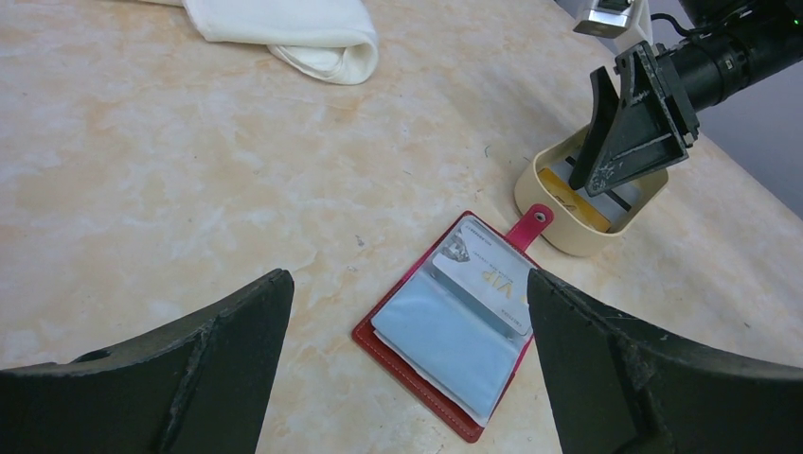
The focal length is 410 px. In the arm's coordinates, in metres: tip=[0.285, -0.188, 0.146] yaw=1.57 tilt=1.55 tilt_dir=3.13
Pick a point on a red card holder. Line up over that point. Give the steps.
Red card holder: at (536, 218)
Going straight down, the gripper lands at: (349, 391)
Offset right in the image: about 0.139 m
Offset up in the image: about 0.142 m
Image right, in the arm's axes = (cos(yaw), sin(yaw)) = (cos(1.57), sin(1.57)) = (0.001, 1.000)
Image up, in the arm's axes = (-sin(yaw), cos(yaw)) = (-1.000, 0.001)
Move = offset right * image right + offset up * image up = 0.139 * (0.001, 1.000) + 0.142 * (-1.000, 0.001) = (-0.142, 0.139) m
New position = tip + move = (0.285, -0.188) + (-0.142, 0.139) = (0.143, -0.049) m
Distance to move = sqrt((-0.142)^2 + 0.139^2) = 0.199 m
Lined up already (within 0.02 m)? 0.199 >= 0.02, so no
